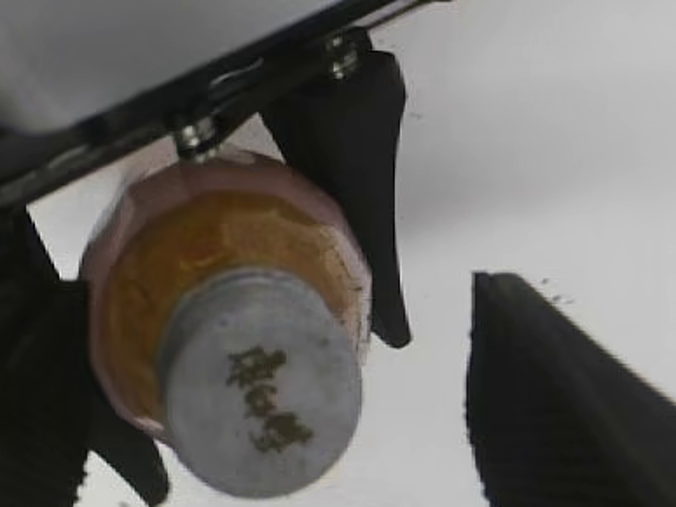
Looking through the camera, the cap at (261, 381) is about 0.117 m away.
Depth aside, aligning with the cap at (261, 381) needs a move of 0.004 m to the left and 0.002 m down.
